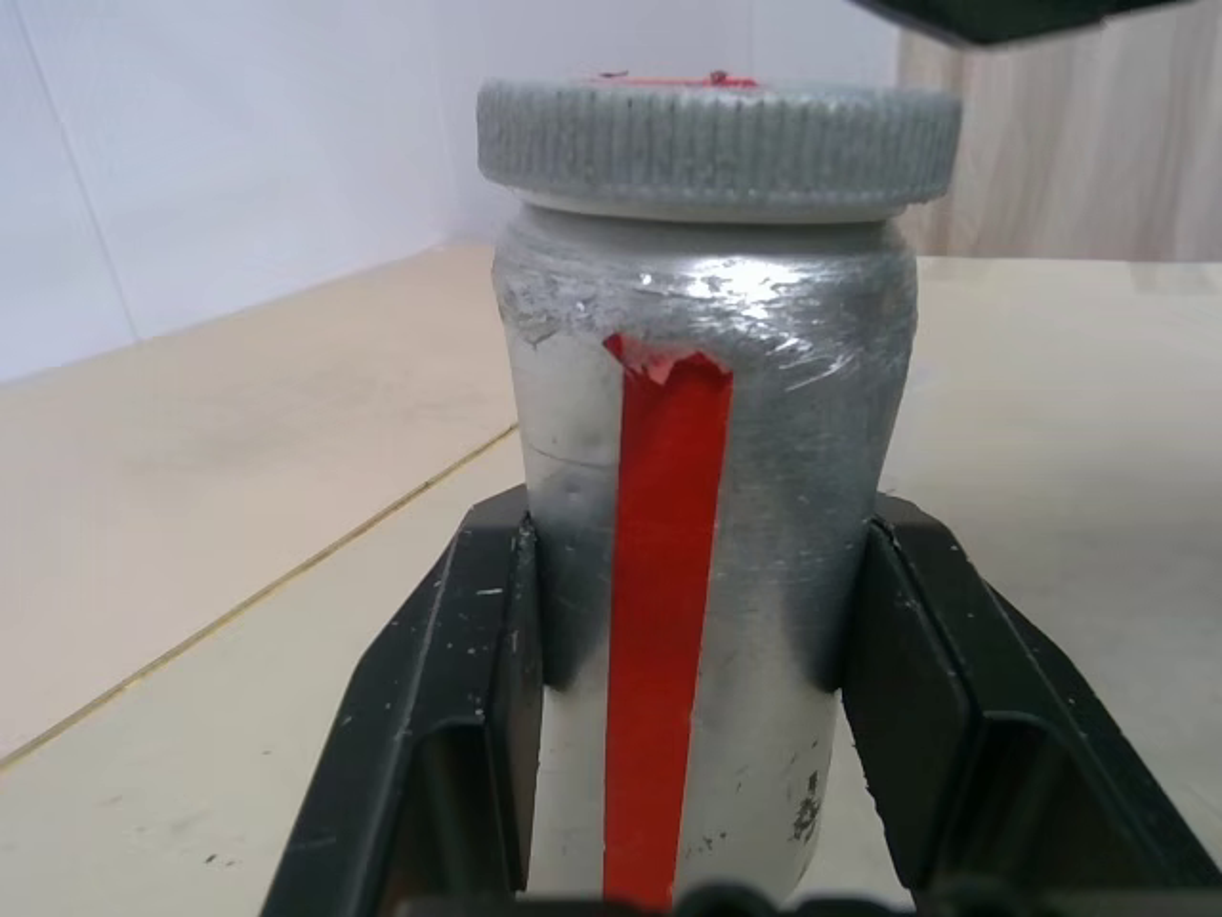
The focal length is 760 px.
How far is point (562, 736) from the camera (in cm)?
8.9
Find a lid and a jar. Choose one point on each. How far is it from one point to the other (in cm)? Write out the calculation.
Lid: pixel (720, 136), depth ≈ 5.8 cm
Jar: pixel (707, 574), depth ≈ 6.9 cm
Difference in the image plane ≈ 3.5 cm
Depth difference = 6.9 - 5.8 = 1.1 cm
Total distance = √(difference in the image plane² + depth difference²) = √(3.5² + 1.1²) = 3.7 cm
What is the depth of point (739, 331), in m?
0.063
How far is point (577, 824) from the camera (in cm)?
9.3
